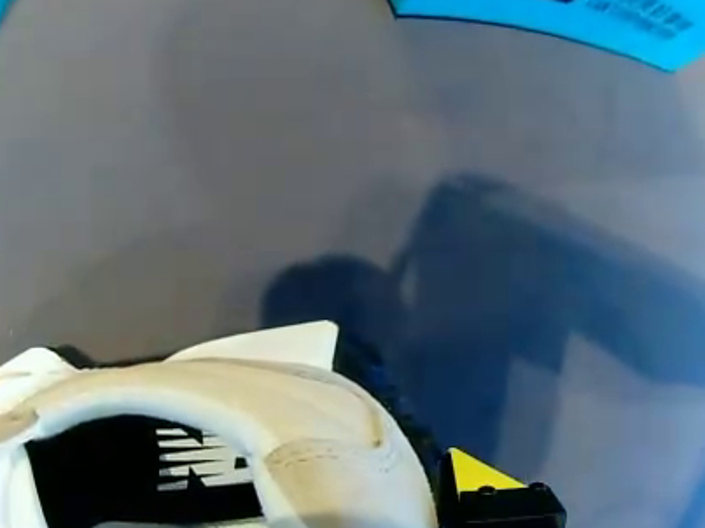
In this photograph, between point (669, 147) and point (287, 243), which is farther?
point (669, 147)

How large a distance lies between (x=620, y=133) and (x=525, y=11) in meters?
0.13

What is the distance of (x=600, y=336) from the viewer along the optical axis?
0.20 meters

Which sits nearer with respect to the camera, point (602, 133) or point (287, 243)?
point (287, 243)

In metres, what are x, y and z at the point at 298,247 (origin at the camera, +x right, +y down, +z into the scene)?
(-0.027, -0.009, 0.183)

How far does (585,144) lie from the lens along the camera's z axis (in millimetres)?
227

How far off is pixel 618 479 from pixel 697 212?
274 mm

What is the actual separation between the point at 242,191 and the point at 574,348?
0.22 meters

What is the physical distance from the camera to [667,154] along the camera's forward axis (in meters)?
0.25

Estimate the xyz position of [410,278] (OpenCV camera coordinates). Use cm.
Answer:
(3.0, 0.8, 18.8)

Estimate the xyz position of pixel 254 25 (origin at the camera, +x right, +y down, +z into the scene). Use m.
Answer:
(-0.073, -0.161, 0.205)

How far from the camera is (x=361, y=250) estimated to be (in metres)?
0.19

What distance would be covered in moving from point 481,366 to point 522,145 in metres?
0.14

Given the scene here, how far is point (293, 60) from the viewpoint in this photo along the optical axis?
7.99 inches

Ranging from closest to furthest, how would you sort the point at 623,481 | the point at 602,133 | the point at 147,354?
the point at 147,354 → the point at 623,481 → the point at 602,133

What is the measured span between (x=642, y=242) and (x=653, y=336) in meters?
0.08

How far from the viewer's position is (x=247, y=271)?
0.582 ft

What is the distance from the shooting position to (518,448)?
0.18m

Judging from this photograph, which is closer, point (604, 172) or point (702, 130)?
point (604, 172)

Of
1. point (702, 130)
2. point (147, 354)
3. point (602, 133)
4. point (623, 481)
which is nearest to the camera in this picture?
point (147, 354)

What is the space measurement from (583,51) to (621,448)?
34.7cm

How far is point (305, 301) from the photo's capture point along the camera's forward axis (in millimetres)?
179

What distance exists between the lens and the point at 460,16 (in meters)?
0.23
